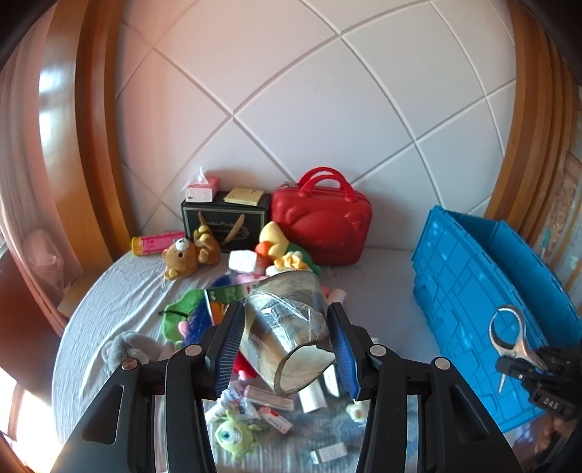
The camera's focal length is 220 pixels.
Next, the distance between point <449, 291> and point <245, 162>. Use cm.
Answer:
Around 70.4 cm.
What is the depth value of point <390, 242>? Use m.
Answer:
I'd say 0.865 m.
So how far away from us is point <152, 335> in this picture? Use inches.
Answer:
18.5 in.
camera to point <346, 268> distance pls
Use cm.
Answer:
The camera is 74.7 cm from point <346, 268>.
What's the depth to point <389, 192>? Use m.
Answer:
0.737 m.
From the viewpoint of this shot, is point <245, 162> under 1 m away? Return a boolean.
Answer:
true
